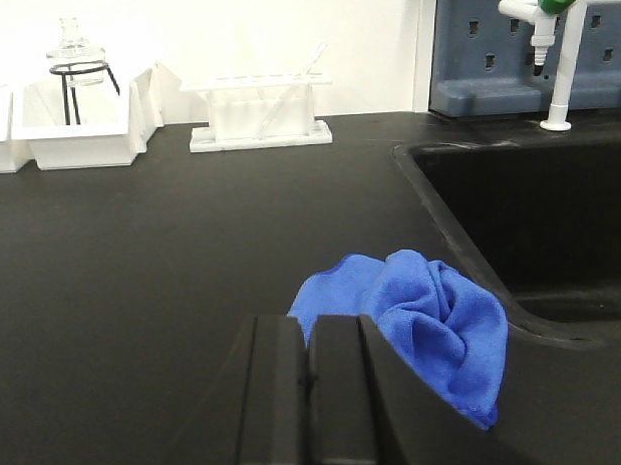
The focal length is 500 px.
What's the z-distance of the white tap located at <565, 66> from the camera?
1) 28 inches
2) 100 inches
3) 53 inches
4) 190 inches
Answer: 1
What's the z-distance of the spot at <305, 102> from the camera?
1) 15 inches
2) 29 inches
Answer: 2
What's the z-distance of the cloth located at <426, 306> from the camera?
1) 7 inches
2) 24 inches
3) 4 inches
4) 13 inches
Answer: 4
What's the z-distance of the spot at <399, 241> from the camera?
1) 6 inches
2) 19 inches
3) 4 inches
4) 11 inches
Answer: 2
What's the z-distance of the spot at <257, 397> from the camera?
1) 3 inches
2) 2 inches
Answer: 1
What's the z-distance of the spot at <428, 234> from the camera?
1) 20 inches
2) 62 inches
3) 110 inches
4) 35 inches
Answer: 1
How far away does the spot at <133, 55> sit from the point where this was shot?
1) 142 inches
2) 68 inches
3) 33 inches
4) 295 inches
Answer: 3
